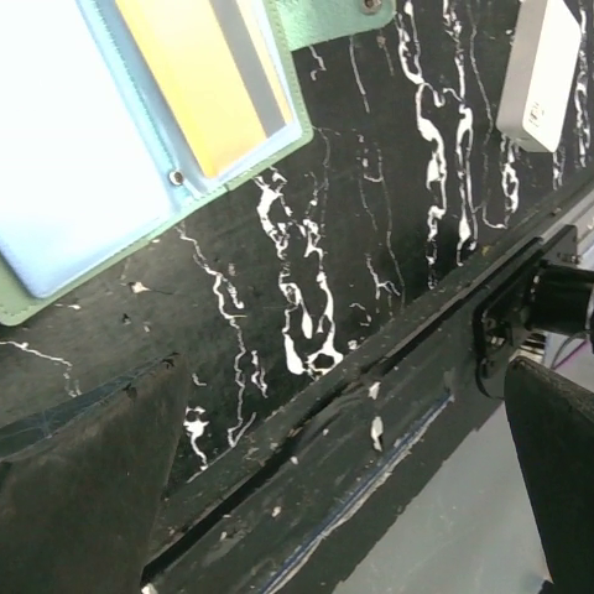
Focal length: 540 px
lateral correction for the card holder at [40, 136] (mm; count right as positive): -98
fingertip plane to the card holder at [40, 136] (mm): 67
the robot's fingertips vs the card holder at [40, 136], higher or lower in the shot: lower
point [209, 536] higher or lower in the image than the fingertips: lower
